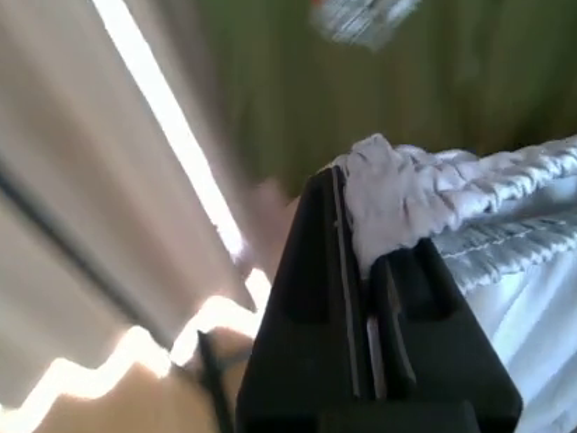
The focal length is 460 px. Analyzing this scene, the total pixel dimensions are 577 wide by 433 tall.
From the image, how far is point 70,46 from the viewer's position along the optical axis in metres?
0.54

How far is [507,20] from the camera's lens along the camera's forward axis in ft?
1.03

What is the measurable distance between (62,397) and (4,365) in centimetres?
16.0

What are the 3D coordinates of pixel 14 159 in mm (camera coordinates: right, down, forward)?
(-354, -75, 611)

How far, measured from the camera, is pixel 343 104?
1.666 feet

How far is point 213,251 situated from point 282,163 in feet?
0.96

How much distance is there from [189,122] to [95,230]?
260mm

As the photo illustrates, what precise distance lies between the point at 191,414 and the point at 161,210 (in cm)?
45.3

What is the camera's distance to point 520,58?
1.076 ft

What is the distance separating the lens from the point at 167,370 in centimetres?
103.4

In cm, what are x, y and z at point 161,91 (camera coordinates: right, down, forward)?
(-16.1, -15.9, 58.8)

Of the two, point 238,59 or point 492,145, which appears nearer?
point 492,145

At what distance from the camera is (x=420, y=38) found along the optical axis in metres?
0.38

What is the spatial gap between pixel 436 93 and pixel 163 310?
0.75 metres

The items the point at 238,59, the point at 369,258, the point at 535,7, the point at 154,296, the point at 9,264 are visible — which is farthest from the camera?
the point at 154,296

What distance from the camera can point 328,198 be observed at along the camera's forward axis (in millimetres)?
102

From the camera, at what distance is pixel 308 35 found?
0.46 metres

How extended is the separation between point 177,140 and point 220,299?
0.46m

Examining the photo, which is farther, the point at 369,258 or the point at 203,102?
the point at 203,102

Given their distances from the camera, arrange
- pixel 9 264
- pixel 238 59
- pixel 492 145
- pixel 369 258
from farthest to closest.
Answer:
pixel 9 264 → pixel 238 59 → pixel 492 145 → pixel 369 258

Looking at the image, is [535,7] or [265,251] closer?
[535,7]

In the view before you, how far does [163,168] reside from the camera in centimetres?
69.3

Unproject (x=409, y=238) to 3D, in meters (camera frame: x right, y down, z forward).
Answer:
(0.023, 0.004, 0.088)
